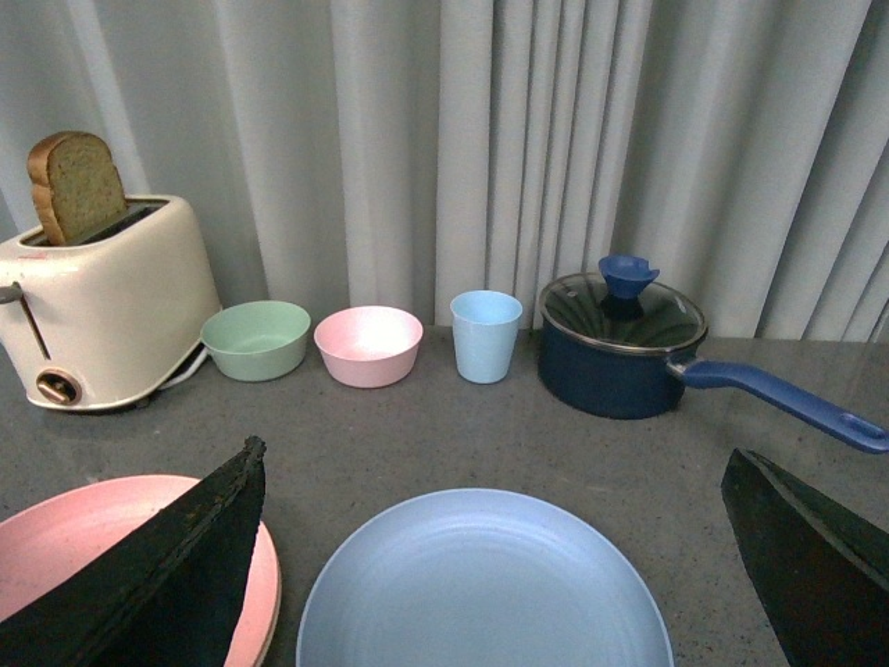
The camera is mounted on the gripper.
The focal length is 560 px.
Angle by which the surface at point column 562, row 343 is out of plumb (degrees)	5
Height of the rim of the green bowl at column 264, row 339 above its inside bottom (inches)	1.4
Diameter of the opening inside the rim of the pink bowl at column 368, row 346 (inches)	4.3
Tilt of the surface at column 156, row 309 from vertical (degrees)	3
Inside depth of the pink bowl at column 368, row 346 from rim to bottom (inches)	1.6
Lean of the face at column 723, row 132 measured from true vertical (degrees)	2
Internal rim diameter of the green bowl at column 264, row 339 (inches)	4.4
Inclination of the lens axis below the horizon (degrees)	31
